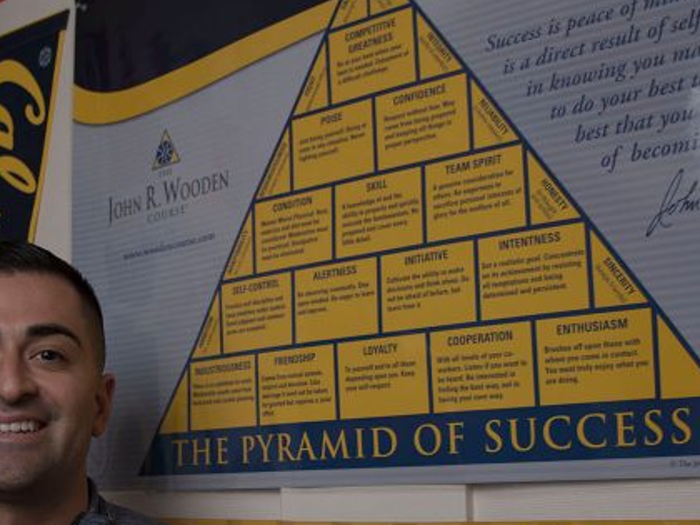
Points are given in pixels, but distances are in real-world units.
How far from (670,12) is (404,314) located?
47 centimetres

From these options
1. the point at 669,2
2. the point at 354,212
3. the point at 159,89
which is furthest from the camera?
the point at 159,89

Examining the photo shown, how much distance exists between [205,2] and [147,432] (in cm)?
66

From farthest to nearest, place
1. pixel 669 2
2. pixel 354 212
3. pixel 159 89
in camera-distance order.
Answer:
pixel 159 89
pixel 354 212
pixel 669 2

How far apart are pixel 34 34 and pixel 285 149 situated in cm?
71

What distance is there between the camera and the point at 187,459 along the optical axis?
185 cm

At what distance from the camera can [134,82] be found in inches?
79.1

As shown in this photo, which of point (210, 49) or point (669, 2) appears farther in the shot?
point (210, 49)

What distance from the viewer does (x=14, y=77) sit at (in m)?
2.26

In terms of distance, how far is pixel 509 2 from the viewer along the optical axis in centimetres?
154

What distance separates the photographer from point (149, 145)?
1.97 metres

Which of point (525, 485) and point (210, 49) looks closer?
point (525, 485)

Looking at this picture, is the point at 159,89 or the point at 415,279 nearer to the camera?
the point at 415,279

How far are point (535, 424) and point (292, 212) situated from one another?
484 millimetres

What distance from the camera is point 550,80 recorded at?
1.49 meters

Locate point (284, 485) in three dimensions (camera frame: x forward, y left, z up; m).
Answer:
(1.71, 0.09, -0.30)

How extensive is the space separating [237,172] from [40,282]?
0.34 m

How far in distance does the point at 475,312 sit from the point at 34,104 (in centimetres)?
105

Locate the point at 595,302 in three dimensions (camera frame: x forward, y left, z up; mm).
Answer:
(1409, -270, -45)

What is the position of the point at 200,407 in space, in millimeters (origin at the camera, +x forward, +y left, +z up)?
(1834, 219, -212)

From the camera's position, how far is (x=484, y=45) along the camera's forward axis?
5.09 ft

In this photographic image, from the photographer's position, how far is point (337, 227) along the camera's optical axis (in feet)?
5.48

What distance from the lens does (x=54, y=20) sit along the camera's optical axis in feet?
7.20
